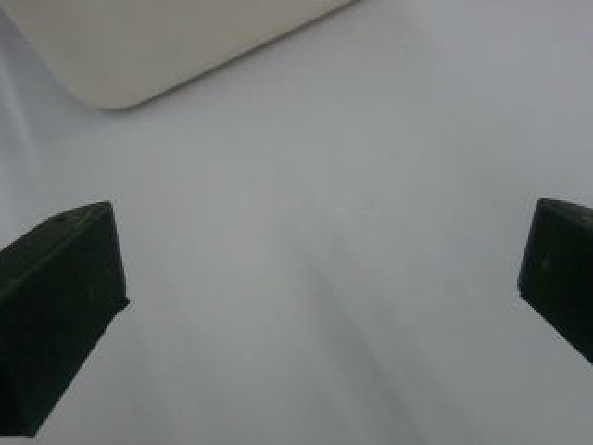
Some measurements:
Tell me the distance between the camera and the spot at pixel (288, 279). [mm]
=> Around 196 millimeters
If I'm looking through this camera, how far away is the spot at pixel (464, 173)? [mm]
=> Around 220 millimeters
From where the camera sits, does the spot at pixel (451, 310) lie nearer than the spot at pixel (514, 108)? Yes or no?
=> Yes
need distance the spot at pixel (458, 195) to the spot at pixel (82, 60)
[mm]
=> Around 212 millimeters
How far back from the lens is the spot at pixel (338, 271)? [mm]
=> Around 197 millimeters
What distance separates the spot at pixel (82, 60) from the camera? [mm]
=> Around 212 millimeters
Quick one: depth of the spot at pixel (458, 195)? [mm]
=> Around 214 millimeters
